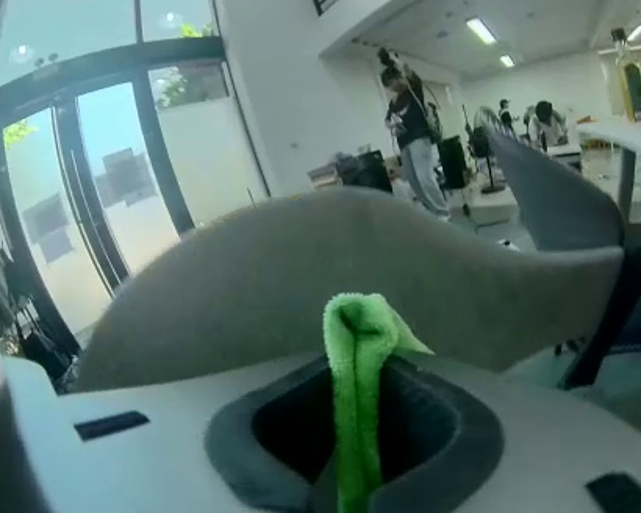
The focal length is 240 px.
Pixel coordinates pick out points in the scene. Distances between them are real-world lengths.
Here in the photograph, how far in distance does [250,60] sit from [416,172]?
2.119 meters

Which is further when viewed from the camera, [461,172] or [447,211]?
[461,172]

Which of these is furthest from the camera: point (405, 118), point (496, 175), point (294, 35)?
point (496, 175)

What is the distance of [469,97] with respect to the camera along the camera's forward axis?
4081 millimetres

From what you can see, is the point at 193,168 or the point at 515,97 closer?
the point at 193,168

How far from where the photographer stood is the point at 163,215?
207.3 cm

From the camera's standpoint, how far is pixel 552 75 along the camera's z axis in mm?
2439

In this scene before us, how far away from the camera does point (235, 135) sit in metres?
2.357

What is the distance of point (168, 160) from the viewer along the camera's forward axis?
197.0 cm

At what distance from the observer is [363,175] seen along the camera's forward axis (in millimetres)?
1947

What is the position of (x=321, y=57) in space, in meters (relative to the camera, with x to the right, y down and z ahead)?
(-0.081, -2.537, 2.415)

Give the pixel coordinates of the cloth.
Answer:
[358,405]

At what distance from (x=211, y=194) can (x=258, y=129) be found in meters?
0.830

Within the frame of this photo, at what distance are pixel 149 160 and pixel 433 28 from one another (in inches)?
160.43

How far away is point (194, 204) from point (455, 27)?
4319mm

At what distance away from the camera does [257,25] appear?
193.0cm

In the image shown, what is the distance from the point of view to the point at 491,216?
168.6cm

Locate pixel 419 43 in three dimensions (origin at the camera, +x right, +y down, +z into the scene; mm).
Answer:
(1502, -3485, 2692)
